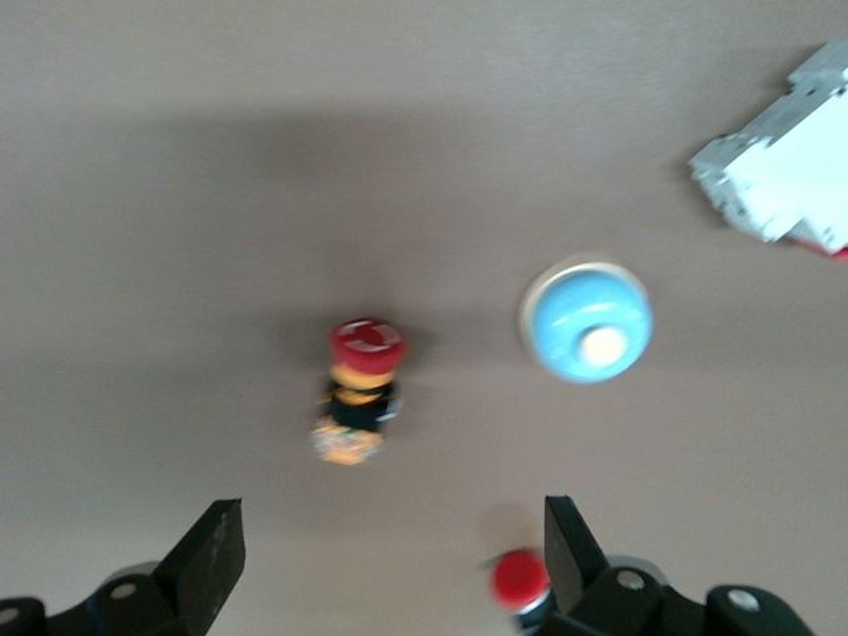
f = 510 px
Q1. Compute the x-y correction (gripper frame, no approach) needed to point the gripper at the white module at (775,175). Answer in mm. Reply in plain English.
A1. To center the white module at (775,175) on the tool axis, the gripper moves 159 mm right and 114 mm up.

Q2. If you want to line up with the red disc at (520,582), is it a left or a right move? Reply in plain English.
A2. Measured against the claw, the red disc at (520,582) lies right.

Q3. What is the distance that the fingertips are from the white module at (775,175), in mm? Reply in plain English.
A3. The straight-line distance between the gripper tips and the white module at (775,175) is 206 mm.

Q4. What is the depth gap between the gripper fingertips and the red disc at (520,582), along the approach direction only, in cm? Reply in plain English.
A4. Along where the gripper points, the separation between its tips and the red disc at (520,582) is 15.0 cm.

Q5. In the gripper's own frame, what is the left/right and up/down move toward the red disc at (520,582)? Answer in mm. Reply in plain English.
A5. To center the red disc at (520,582) on the tool axis, the gripper moves 72 mm right and 128 mm down.

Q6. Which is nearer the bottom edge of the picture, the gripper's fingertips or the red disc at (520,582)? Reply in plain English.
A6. The red disc at (520,582) is closer to the bottom edge than the gripper's fingertips.

